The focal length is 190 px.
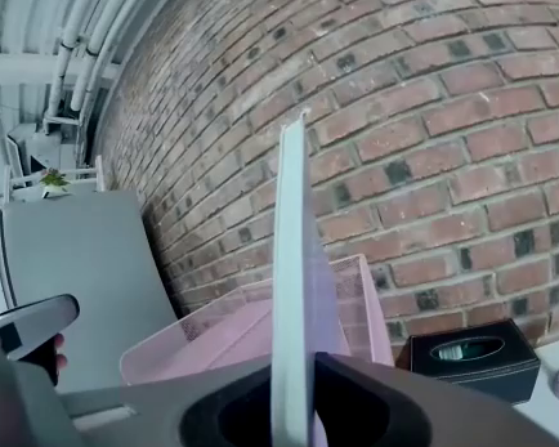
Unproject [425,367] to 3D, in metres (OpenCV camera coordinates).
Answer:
(0.221, 0.216, 0.196)

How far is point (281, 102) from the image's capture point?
0.394m

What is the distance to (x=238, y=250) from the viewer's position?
0.508 m

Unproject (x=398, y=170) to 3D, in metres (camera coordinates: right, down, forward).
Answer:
(0.193, -0.094, 0.287)

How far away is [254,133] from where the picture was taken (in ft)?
1.441

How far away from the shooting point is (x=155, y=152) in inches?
28.02

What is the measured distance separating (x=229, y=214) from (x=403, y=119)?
43.2 centimetres

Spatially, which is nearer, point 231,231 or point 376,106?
point 376,106

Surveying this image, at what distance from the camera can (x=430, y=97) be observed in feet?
0.795

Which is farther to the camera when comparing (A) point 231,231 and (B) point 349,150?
(A) point 231,231

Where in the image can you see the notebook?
(289, 289)

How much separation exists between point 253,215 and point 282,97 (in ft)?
0.884

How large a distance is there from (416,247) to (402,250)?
0.025m

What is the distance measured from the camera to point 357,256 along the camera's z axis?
1.093 feet

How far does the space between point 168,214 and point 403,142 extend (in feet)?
2.457

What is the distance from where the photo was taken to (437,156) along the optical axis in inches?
9.83

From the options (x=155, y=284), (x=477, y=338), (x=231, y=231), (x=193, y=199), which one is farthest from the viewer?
(x=155, y=284)

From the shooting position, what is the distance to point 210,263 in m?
0.586
